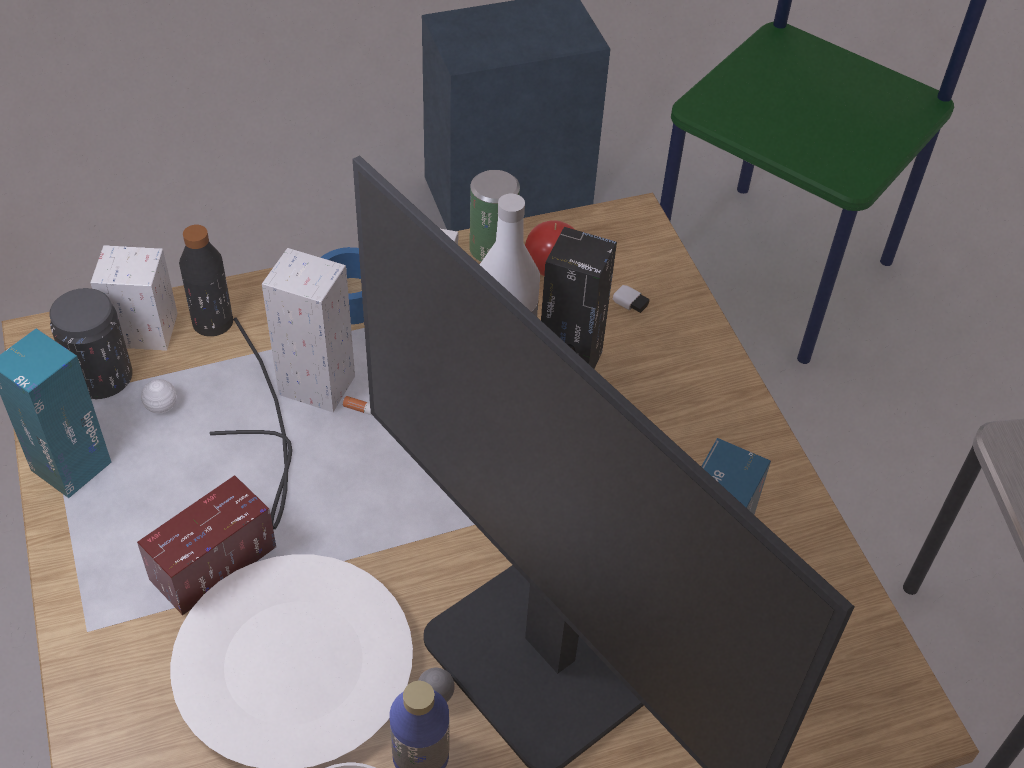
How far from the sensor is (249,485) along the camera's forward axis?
62.16 inches

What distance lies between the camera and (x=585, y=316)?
5.252ft

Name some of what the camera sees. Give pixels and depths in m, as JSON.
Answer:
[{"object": "battery", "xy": [357, 405], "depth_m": 1.648}]

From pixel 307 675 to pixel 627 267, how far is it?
2.439 ft

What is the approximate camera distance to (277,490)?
1571mm

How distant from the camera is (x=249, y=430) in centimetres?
162.6

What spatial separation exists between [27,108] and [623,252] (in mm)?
1982

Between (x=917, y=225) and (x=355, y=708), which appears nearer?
(x=355, y=708)

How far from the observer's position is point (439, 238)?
1.130m

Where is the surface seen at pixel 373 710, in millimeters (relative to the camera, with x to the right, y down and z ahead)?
(-145, 342, 1383)

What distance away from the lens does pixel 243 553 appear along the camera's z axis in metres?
1.479

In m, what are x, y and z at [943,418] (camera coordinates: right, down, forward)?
(0.883, 0.071, 2.702)

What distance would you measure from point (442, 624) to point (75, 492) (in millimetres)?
472

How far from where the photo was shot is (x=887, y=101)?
2628 mm

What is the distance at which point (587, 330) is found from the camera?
161.8 cm

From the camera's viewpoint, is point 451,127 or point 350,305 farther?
point 451,127

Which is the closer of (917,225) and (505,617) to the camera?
(505,617)

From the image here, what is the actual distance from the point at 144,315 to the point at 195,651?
0.462 m
